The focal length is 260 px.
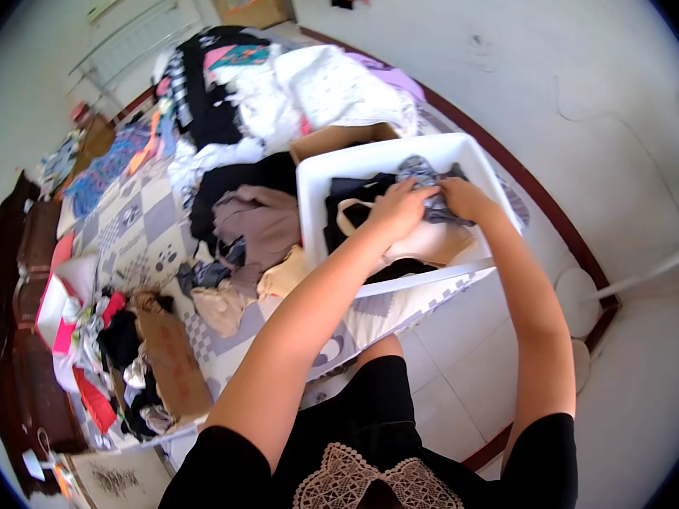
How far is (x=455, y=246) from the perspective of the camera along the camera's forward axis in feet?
1.479

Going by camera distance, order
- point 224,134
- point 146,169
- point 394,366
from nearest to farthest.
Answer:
point 394,366
point 224,134
point 146,169

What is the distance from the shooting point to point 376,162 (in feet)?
1.660

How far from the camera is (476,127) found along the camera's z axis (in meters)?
1.266

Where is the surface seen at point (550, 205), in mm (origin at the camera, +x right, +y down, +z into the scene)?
(1120, -255, 1033)

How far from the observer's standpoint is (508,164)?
1.181 m

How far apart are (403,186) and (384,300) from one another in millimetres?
300

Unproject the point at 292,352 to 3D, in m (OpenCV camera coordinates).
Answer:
(-0.050, 0.105, 0.264)

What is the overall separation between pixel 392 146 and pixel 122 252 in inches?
44.77

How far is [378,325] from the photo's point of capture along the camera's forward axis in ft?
2.092

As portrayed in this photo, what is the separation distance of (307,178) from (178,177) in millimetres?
759

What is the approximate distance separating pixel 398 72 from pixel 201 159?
0.845 m

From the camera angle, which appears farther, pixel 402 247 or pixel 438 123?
pixel 438 123

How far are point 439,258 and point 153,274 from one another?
0.945 metres

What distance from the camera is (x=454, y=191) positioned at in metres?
0.414

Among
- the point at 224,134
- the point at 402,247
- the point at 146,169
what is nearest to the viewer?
the point at 402,247

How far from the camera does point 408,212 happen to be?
0.394 m

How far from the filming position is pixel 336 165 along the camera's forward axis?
0.498m

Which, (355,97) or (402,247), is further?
(355,97)

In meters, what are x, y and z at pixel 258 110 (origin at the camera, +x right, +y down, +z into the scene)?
(-0.295, -0.530, 0.828)

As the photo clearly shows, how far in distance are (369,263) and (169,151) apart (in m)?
1.076

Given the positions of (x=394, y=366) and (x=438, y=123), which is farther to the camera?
(x=438, y=123)

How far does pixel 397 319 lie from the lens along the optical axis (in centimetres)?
63.6
